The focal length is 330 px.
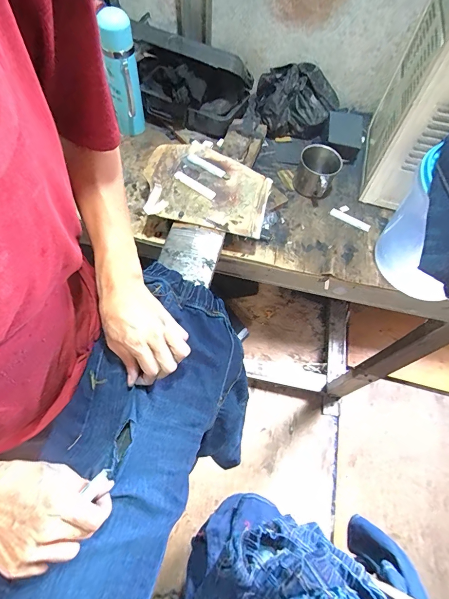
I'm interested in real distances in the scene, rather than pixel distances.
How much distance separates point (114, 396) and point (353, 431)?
1.16 meters

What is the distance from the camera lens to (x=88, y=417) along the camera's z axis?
1.425 feet

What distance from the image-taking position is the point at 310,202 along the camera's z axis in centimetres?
70.7

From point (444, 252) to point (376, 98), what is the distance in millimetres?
605

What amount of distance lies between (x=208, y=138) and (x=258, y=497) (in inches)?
38.71

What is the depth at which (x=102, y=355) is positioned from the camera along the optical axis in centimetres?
46.1

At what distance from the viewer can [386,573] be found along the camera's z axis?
2.841 ft

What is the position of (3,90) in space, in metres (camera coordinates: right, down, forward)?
(-0.143, -0.135, 0.206)

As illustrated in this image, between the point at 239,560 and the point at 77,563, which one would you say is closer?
the point at 77,563

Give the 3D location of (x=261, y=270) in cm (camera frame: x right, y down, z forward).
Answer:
(7.3, -6.0, 66.5)

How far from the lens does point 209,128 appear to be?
741 mm

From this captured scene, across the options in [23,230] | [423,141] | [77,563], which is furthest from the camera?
[423,141]

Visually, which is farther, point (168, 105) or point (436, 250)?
point (168, 105)

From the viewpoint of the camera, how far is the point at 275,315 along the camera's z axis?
4.814 ft

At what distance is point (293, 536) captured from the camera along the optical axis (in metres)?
0.76

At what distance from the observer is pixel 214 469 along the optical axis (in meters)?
1.28

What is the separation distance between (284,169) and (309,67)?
238 millimetres

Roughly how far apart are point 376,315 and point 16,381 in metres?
1.29

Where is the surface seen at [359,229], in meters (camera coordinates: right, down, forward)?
(0.273, -0.144, 0.679)

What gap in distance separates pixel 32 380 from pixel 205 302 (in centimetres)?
24.9

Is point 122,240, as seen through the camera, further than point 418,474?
No

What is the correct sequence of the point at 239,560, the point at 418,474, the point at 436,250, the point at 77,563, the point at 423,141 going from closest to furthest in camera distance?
the point at 77,563 → the point at 436,250 → the point at 423,141 → the point at 239,560 → the point at 418,474

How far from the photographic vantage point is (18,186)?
0.24 m
